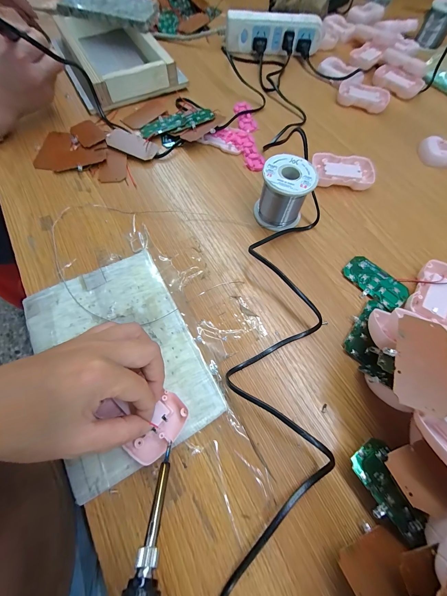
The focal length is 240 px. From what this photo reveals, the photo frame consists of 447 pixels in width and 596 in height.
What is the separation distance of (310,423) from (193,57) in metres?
0.742

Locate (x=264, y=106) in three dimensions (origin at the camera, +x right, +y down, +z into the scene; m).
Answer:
(0.073, -0.337, 0.427)

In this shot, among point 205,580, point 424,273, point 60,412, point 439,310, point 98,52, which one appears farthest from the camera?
point 98,52

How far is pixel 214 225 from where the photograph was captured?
1.041 ft

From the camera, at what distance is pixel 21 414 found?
0.429 feet

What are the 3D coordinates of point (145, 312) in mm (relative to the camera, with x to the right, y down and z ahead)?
(-83, 16, 256)

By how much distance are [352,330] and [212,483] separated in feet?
0.656

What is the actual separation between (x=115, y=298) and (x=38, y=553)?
0.737 feet

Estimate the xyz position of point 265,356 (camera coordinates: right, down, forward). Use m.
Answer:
(0.043, 0.061, 0.249)

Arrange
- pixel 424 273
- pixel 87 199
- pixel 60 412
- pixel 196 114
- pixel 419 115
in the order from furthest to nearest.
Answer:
pixel 419 115, pixel 196 114, pixel 87 199, pixel 424 273, pixel 60 412

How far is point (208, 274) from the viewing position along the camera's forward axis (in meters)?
0.287

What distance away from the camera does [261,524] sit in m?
0.195

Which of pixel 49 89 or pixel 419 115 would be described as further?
pixel 419 115

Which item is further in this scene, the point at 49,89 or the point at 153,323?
the point at 49,89

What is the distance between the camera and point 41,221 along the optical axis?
30.8 centimetres

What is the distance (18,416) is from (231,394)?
16.0cm

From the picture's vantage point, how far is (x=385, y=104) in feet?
1.441

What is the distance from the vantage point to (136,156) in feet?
1.170

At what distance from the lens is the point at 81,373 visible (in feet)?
0.468

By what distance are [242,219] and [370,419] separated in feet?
0.865

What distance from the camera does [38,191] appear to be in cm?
32.9

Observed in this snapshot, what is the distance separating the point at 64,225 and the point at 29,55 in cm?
22.6

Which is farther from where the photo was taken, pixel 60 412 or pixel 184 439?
pixel 184 439
